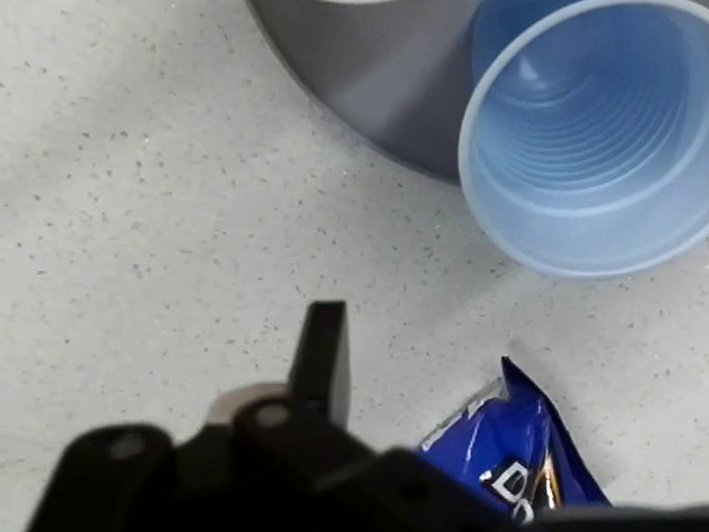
Now determine: the spot at x=321, y=494 or the spot at x=67, y=64, which is farther from the camera? -> The spot at x=67, y=64
How far off is the spot at x=428, y=391 from whoever took this picture? -> 434 mm
Can you tell how far the spot at x=322, y=203 is from the camera? -> 380 mm
please estimate depth for the spot at x=36, y=123 -> 359 mm
Is distance camera to the spot at x=615, y=306 smaller than 270 mm? Return a boolean. -> False
i need the depth for the spot at x=37, y=206 -> 378 mm
